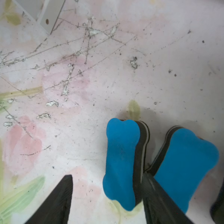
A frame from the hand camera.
In camera coordinates, the blue whiteboard eraser at pixel 120,165 has a depth of 113mm.
Relative to my fingers, the blue whiteboard eraser at pixel 120,165 is on my right.
